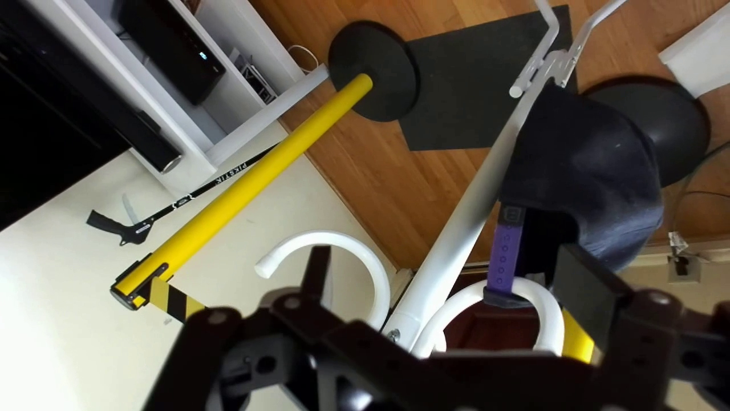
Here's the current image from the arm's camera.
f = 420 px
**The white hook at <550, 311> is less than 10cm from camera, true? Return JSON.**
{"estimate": false}

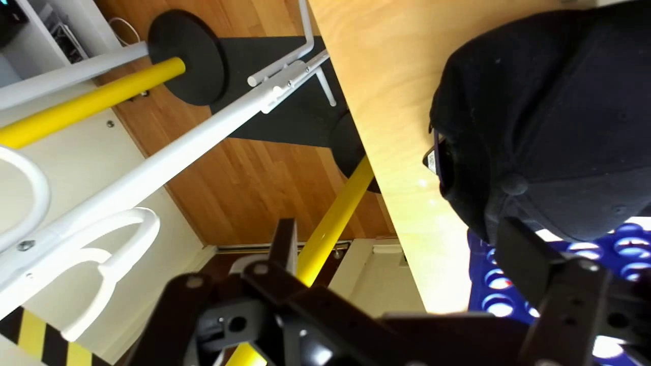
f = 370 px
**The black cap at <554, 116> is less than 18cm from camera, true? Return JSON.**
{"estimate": false}

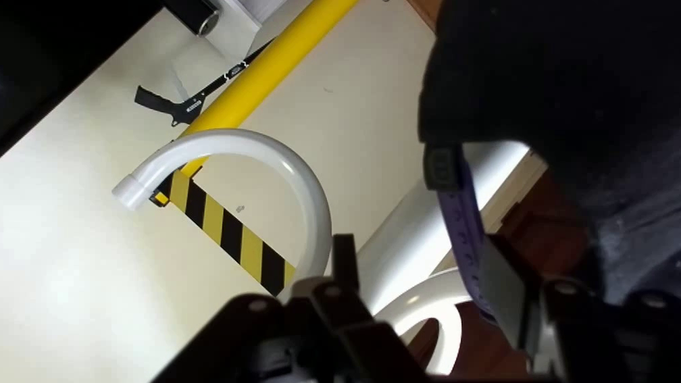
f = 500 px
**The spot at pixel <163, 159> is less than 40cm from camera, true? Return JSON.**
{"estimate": true}

